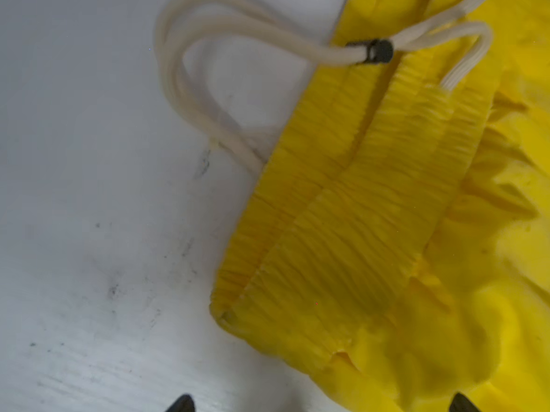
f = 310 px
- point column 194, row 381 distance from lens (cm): 13.8
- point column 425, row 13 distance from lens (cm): 13.7
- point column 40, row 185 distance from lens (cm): 13.0
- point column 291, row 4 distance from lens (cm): 14.5
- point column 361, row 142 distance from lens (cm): 13.7
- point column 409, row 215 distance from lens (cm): 11.8
